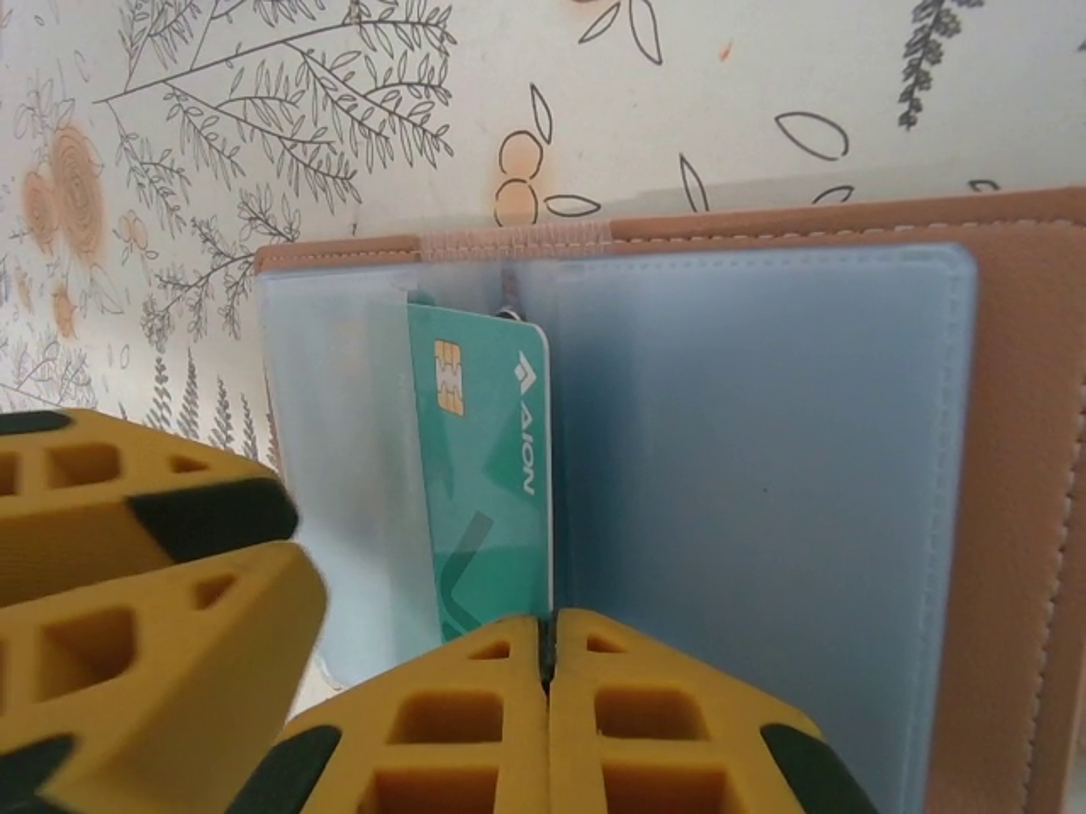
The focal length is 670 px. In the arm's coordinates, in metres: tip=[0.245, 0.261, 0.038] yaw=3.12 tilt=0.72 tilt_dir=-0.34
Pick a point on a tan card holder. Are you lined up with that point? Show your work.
Tan card holder: at (1015, 614)
Going straight down, the gripper lands at: (629, 591)
Offset right in the picture ≈ 0.051 m
Offset up in the picture ≈ 0.013 m (measured in the arm's xy plane; from this camera angle, the point appears below the landing spot)
Picture right, in the arm's axes = (cos(yaw), sin(yaw)) = (cos(3.12), sin(3.12)) = (-1.000, 0.022)
Picture up, in the arm's axes = (-sin(yaw), cos(yaw)) = (-0.022, -1.000)
Move = offset right × picture right + offset up × picture up = 0.051 × (-1.000, 0.022) + 0.013 × (-0.022, -1.000) = (-0.051, -0.012) m
Goal = tip + move = (0.245, 0.261) + (-0.051, -0.012) = (0.194, 0.249) m
Distance to move = √((-0.051)² + (-0.012)²) = 0.052 m
Lined up (within 0.02 m)? 0.052 ≥ 0.02, so no
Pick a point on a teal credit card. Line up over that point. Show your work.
Teal credit card: at (481, 365)
Going straight down, the gripper lands at: (629, 591)
Offset right in the picture ≈ -0.013 m
Offset up in the picture ≈ 0.039 m
Picture right, in the arm's axes = (cos(yaw), sin(yaw)) = (cos(3.12), sin(3.12)) = (-1.000, 0.022)
Picture up, in the arm's axes = (-sin(yaw), cos(yaw)) = (-0.022, -1.000)
Move = offset right × picture right + offset up × picture up = -0.013 × (-1.000, 0.022) + 0.039 × (-0.022, -1.000) = (0.012, -0.039) m
Goal = tip + move = (0.245, 0.261) + (0.012, -0.039) = (0.257, 0.222) m
Distance to move = √(0.012² + (-0.039)²) = 0.041 m
Lined up before moving (within 0.02 m)? 0.041 ≥ 0.02, so no
